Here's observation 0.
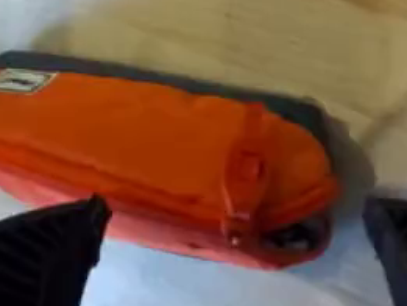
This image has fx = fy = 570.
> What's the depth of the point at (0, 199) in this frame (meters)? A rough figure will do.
The distance from the camera to the point at (0, 199) comes out to 0.38 m.
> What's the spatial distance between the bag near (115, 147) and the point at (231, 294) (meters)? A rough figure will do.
Going straight from the bag near (115, 147) to the point at (231, 294) covers 0.12 m.
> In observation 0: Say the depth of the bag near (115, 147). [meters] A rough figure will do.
From where the picture was taken, the bag near (115, 147) is about 0.24 m away.
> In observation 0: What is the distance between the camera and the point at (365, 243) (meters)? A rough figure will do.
Looking through the camera, the point at (365, 243) is about 0.27 m away.
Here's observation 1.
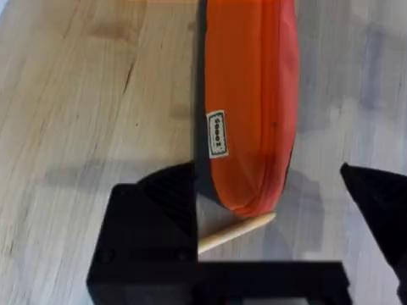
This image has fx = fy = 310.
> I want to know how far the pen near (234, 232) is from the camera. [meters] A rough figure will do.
The z-distance from the camera to the pen near (234, 232) is 0.27 m.
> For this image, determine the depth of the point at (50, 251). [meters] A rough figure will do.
The point at (50, 251) is at a depth of 0.25 m.
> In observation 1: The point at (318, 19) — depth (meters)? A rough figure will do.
Looking through the camera, the point at (318, 19) is about 0.33 m away.
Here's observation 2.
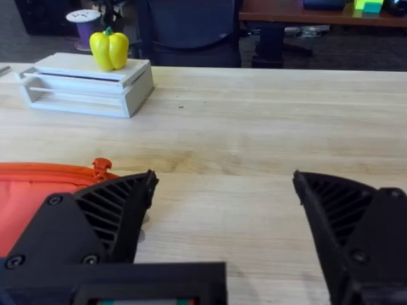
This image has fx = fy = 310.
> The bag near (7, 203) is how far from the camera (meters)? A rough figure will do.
From the look of it, the bag near (7, 203) is 0.28 m from the camera.
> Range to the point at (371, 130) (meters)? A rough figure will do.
The z-distance from the camera to the point at (371, 130) is 0.46 m.
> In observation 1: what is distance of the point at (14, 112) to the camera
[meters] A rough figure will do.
The point at (14, 112) appears at a camera distance of 0.27 m.
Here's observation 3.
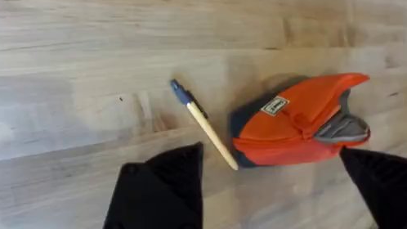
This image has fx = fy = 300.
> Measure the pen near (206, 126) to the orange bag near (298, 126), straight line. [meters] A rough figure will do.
The actual distance between the pen near (206, 126) and the orange bag near (298, 126) is close to 0.11 m.
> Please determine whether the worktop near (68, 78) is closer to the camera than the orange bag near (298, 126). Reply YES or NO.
YES.
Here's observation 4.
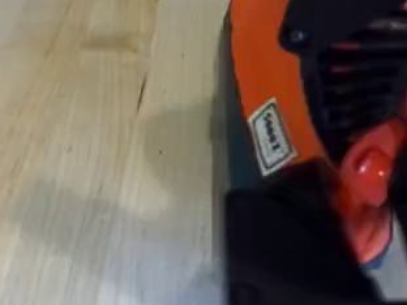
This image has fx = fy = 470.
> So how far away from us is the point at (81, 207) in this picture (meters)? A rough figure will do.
The point at (81, 207) sits 0.26 m from the camera.
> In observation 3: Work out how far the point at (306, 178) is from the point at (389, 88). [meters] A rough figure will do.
Taking depth into account, the point at (306, 178) and the point at (389, 88) are 0.36 m apart.
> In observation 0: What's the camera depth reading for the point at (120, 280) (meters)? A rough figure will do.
The distance from the camera to the point at (120, 280) is 0.34 m.
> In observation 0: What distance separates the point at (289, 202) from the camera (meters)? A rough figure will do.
The point at (289, 202) has a depth from the camera of 0.22 m.
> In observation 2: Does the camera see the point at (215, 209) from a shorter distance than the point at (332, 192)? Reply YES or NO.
NO.
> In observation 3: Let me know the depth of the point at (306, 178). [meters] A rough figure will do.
The range from the camera to the point at (306, 178) is 0.50 m.
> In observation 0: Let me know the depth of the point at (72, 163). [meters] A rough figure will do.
The z-distance from the camera to the point at (72, 163) is 0.24 m.
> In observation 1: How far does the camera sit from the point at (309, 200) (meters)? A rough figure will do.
The point at (309, 200) lies at roughly 0.29 m from the camera.
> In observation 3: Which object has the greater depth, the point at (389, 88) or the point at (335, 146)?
As for the point at (389, 88) and the point at (335, 146), the farther away is the point at (389, 88).
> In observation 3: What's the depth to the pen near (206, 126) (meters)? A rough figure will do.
Measured from the camera, the pen near (206, 126) is 0.37 m away.
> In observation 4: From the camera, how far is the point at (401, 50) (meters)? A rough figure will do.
Looking through the camera, the point at (401, 50) is about 0.14 m away.
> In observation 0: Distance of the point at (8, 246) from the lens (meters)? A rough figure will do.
From the lens, the point at (8, 246) is about 0.16 m away.
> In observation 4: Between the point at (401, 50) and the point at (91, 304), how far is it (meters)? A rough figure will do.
The real-world distance between the point at (91, 304) and the point at (401, 50) is approximately 0.19 m.
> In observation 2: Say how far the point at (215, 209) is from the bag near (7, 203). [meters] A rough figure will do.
The real-world distance between the point at (215, 209) and the bag near (7, 203) is approximately 0.20 m.
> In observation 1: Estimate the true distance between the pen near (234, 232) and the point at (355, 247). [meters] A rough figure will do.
Going straight from the pen near (234, 232) to the point at (355, 247) covers 0.12 m.
